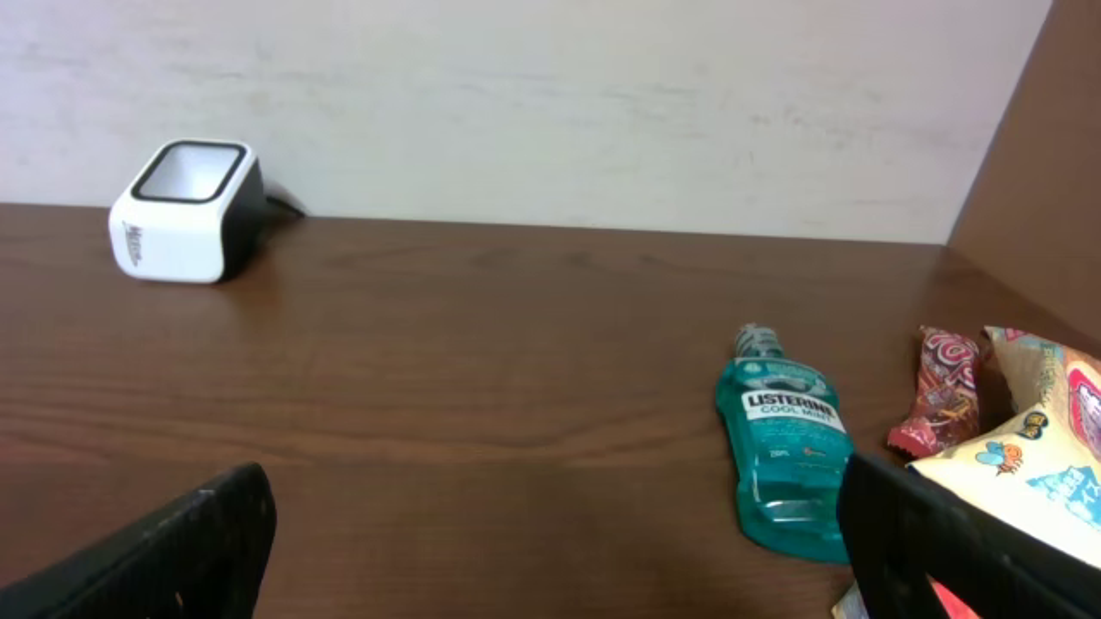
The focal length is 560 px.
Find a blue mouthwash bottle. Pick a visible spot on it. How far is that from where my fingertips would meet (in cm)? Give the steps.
Where the fingertips would meet: pixel (543, 511), depth ≈ 9.5 cm
Blue mouthwash bottle: pixel (783, 442), depth ≈ 30.5 cm
Ahead = object depth - fingertip depth = 30.5 - 9.5 = 21.0 cm
Right of the fingertips ≈ 13.1 cm
Down from the fingertips ≈ 4.0 cm
Straight-line distance = sqrt(ahead^2 + right^2 + down^2) = sqrt(21.0^2 + 13.1^2 + 4.0^2) = 25.1 cm
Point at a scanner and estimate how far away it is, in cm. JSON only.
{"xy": [186, 210], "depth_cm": 44.2}
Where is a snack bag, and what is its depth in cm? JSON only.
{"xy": [1033, 451], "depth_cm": 27.1}
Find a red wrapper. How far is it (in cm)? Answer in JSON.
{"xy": [938, 394], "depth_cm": 38.5}
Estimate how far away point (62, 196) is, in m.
0.573
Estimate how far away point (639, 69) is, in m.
0.551
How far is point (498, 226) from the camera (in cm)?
61.6
